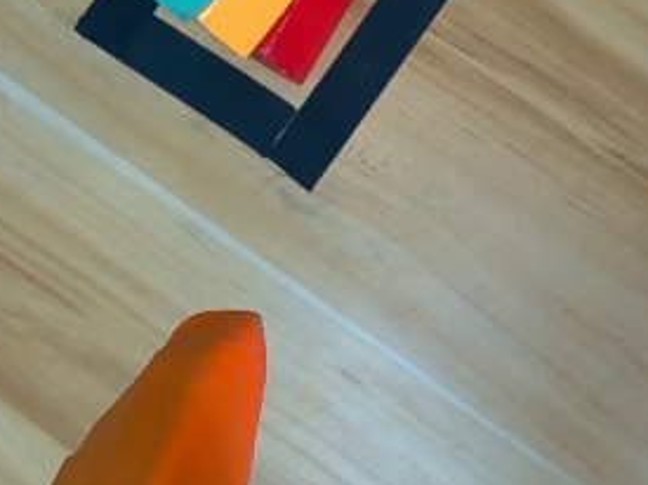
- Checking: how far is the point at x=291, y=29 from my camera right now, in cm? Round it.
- Approx. 29 cm
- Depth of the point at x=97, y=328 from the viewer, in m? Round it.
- Approx. 0.33 m
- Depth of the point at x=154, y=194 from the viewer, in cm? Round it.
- Approx. 33 cm
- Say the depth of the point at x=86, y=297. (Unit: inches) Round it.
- Approx. 13 in
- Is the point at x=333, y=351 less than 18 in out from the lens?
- Yes
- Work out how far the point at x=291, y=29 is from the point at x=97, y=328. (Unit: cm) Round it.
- Approx. 12 cm
